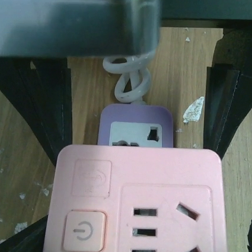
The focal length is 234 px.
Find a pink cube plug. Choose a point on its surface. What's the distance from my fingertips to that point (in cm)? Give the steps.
Where the fingertips would meet: pixel (156, 228), depth ≈ 9.5 cm
Pink cube plug: pixel (137, 219), depth ≈ 7.6 cm
Ahead = object depth − fingertip depth = 7.6 − 9.5 = -1.9 cm
Right of the fingertips ≈ -0.6 cm
Down from the fingertips ≈ -1.0 cm
Distance = √(ahead² + right² + down²) = √((-1.9)² + (-0.6)² + (-1.0)²) = 2.2 cm
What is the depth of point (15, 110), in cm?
18.5
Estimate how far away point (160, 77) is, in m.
0.21
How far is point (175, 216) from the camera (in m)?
0.08
